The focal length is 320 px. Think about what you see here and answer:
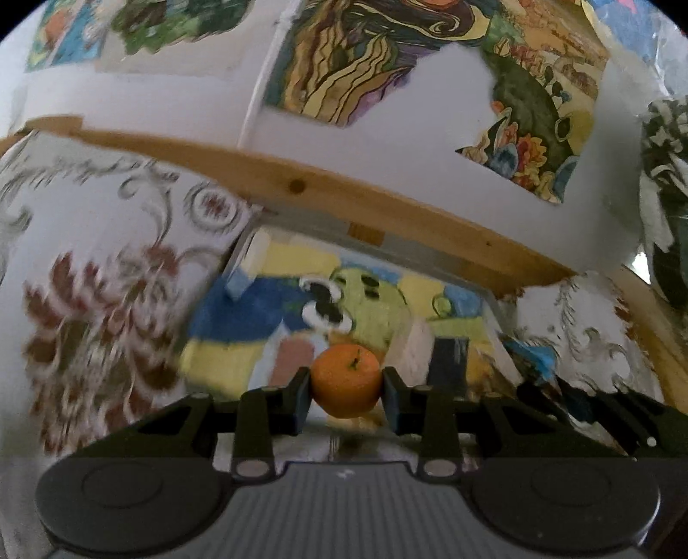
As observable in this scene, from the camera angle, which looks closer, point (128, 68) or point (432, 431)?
point (432, 431)

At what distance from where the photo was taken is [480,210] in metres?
0.484

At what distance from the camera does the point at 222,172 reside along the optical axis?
0.361 meters

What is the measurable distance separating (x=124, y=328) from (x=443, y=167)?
461 millimetres

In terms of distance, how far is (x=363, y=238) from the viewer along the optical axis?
42.7 centimetres

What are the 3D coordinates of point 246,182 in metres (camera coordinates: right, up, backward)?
(-0.127, 0.148, -0.372)

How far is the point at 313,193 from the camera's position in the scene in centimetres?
39.0

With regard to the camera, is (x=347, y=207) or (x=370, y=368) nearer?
(x=370, y=368)

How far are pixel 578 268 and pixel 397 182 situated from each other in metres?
0.450

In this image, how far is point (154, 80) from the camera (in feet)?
1.078

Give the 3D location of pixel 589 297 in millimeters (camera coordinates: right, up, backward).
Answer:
(360, 2, -373)

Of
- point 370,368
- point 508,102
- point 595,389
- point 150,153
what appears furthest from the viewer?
point 508,102

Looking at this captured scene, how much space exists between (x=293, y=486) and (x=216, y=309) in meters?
0.225

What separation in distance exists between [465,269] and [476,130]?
222 mm

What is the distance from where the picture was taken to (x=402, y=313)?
389 mm

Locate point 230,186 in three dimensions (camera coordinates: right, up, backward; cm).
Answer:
(-15.0, 14.4, -37.2)

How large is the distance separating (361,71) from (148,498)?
0.483m

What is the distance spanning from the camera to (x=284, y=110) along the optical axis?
0.386 m

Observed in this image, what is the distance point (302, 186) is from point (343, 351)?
294 millimetres

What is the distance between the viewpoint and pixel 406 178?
0.453 meters

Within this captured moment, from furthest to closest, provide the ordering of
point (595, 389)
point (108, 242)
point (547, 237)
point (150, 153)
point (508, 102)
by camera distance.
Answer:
point (547, 237), point (508, 102), point (150, 153), point (595, 389), point (108, 242)

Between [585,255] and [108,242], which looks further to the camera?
[585,255]

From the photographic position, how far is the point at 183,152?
0.339 meters
